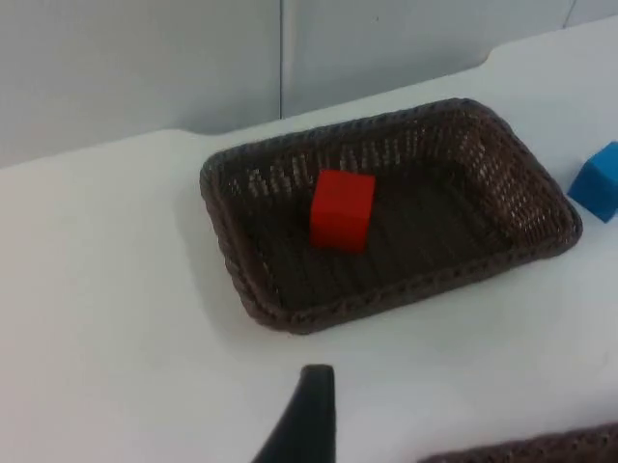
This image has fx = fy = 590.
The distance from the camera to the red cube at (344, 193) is 50 centimetres.
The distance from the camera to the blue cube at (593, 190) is 58 centimetres.
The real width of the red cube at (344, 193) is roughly 5 centimetres.
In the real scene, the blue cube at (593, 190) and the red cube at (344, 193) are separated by 26 centimetres, point to point.
